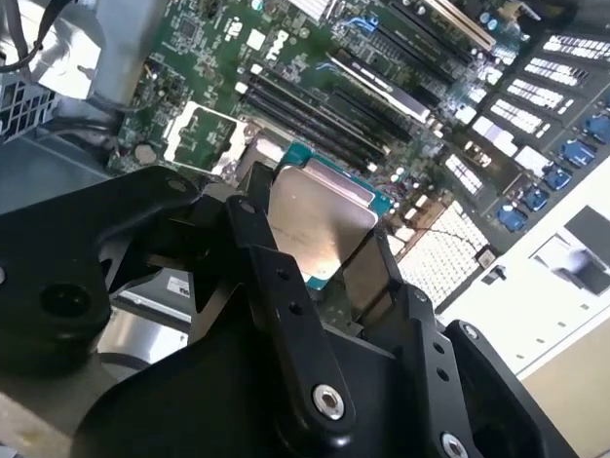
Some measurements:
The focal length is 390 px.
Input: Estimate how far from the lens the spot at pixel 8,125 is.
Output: 306mm.
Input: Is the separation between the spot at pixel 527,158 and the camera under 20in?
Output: Yes.
